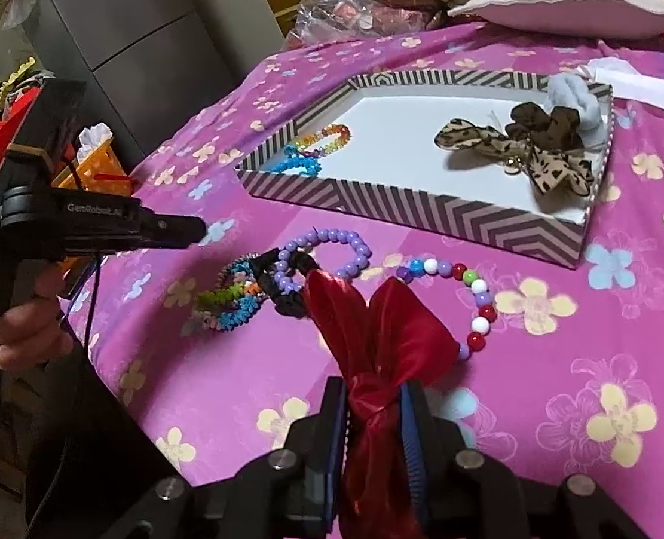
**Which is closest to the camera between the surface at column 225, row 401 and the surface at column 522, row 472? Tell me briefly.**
The surface at column 522, row 472 is in front.

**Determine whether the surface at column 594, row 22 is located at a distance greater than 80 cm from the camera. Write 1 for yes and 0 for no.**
0

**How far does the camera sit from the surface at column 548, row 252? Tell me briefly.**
Approximately 18.8 cm.

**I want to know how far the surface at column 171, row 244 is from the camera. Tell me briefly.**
About 25.0 cm.

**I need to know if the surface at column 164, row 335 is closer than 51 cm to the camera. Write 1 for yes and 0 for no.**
1

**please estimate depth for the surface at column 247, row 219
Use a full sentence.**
The camera is 36.2 cm from the surface at column 247, row 219.

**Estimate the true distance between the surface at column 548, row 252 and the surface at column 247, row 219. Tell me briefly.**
It comes to 27.7 cm.

